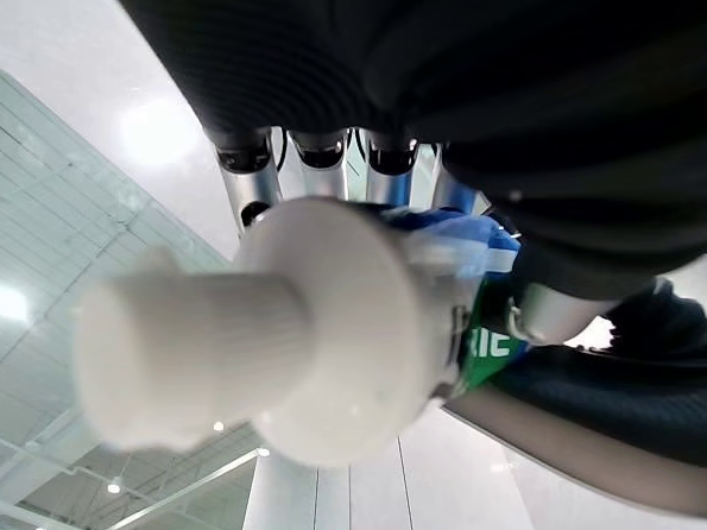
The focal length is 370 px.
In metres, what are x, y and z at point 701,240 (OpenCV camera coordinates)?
(0.064, -0.004, 0.067)

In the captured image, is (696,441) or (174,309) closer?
(174,309)

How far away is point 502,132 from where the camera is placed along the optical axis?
0.064 m

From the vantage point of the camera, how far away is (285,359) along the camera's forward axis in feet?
0.264

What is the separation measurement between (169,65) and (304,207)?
0.138ft

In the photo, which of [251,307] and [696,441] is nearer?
[251,307]

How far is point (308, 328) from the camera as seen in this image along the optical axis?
0.272 ft

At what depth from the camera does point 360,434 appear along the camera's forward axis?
0.072 meters

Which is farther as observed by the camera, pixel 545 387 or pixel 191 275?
pixel 545 387

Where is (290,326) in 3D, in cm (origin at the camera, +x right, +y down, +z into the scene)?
(-1.3, 1.3, 7.9)

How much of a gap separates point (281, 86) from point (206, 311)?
0.048 metres

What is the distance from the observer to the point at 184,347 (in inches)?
2.51

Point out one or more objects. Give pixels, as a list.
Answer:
- white cap (190, 330)

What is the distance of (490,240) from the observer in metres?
0.145

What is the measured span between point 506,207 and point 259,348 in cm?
6.7

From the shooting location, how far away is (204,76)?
0.080 metres

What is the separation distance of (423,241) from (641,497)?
199mm

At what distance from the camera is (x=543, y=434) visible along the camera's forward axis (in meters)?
0.202
